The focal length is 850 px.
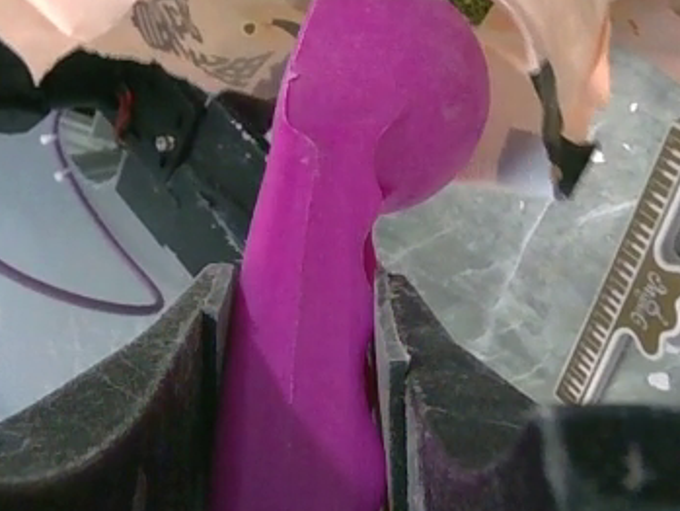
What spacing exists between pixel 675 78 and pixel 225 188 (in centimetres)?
30.0

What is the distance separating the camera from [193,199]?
574 millimetres

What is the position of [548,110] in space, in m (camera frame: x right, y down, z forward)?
(0.050, -0.035, 0.200)

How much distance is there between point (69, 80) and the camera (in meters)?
0.55

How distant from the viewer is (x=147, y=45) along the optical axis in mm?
228

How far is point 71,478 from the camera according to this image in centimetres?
5.6

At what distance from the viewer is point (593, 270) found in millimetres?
401

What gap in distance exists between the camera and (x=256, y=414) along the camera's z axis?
0.377 ft

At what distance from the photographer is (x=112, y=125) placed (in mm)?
606

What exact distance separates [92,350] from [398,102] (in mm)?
590

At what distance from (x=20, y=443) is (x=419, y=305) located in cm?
6.3

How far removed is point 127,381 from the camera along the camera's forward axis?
94 mm

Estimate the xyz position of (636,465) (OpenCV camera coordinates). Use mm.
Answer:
(12, 8, 34)

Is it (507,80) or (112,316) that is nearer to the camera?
(507,80)

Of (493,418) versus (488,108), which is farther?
(488,108)

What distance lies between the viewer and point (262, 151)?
525mm

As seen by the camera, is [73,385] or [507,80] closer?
[73,385]

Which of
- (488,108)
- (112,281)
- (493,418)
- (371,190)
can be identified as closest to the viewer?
(493,418)

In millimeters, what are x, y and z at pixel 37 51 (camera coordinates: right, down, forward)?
(-69, -46, 189)

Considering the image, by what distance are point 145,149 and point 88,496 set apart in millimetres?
555

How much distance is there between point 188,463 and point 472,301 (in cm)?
36.7

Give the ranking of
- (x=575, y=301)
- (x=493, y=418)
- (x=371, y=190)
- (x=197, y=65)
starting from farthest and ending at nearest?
(x=575, y=301)
(x=197, y=65)
(x=371, y=190)
(x=493, y=418)

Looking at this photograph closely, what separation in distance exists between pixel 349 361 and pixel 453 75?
87 mm
